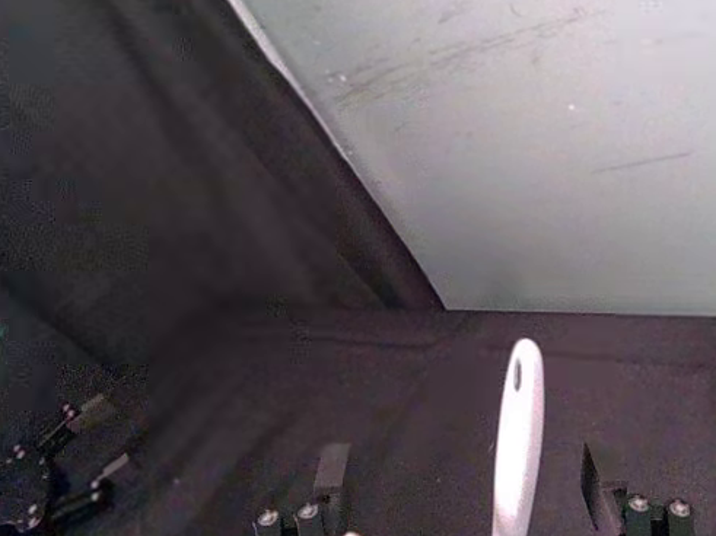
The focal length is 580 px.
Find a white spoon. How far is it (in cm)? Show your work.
Pixel: (516, 458)
Endpoints: (494, 455), (539, 460)
Size in pixels = √((539 - 494)² + (460 - 455)²) = 45 px
Actual size ≈ 1.4 cm
Distance from the camera = focal length × actual size / size in pixels = 580 × 1.4 / 45 = 18.0 cm
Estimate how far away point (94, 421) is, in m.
0.47
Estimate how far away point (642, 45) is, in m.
0.58
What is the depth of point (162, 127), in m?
0.84
